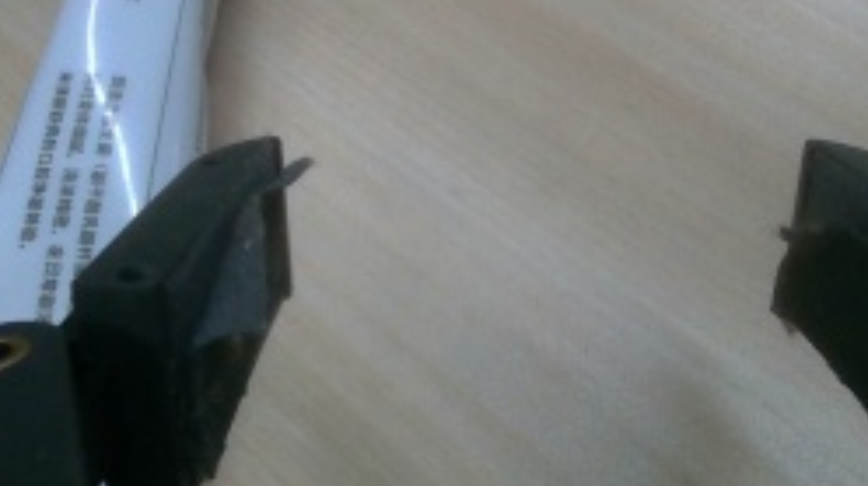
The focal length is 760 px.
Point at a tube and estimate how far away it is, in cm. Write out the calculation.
Location: (110, 124)
Edge pixels: (56, 21), (200, 74)
Size in pixels = √((200 − 56)² + (74 − 21)²) = 153 px
Physical size ≈ 2.8 cm
Distance from the camera = focal length × physical size / size in pixels = 760 × 2.8 / 153 = 13.9 cm
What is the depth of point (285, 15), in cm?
17.5
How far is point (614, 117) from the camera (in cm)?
15.9
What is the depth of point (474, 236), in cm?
14.5
